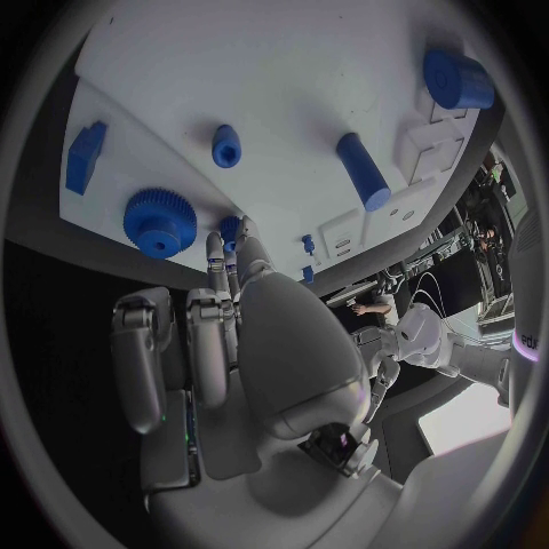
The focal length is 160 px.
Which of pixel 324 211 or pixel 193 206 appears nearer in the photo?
pixel 193 206

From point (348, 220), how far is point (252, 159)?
0.135 m

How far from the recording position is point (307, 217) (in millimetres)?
158

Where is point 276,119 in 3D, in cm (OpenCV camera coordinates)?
(0.3, -6.1, 6.0)

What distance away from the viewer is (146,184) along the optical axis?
7.7cm

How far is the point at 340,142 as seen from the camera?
74 millimetres

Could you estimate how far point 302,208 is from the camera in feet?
0.465

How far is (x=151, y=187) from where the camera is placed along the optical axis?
79mm

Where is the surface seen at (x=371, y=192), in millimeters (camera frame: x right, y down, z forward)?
(50, -33, 62)

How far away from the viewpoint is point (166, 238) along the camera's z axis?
0.319 feet

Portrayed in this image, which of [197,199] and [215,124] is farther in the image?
[197,199]

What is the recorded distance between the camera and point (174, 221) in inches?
3.85

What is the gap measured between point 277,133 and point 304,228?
0.377 feet

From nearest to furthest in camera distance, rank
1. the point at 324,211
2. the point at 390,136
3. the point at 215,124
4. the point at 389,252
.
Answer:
the point at 215,124 → the point at 390,136 → the point at 324,211 → the point at 389,252

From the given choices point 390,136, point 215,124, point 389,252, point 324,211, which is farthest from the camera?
point 389,252

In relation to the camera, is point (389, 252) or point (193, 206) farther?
point (389, 252)

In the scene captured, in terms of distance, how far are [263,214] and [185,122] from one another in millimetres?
83

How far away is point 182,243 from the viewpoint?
11.9 cm

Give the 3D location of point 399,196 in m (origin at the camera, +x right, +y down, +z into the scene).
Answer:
(0.162, -0.079, 0.142)

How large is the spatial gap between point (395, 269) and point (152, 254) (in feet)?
4.921

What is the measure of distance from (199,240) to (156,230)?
59 mm

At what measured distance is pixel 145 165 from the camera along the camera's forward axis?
6.6 cm

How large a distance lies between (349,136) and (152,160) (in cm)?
11.8
